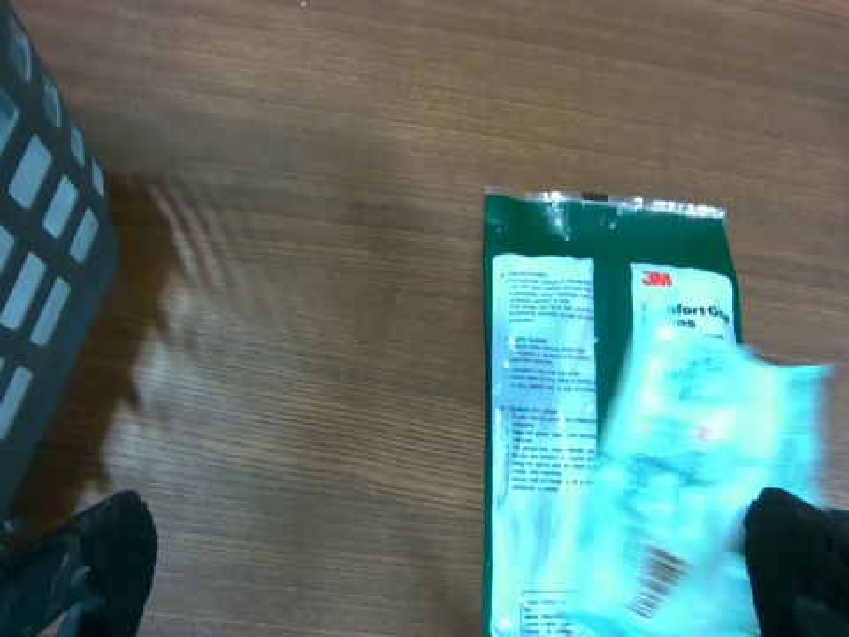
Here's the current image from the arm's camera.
jaw tip to the package at pixel (x=607, y=266) distance: 224 mm
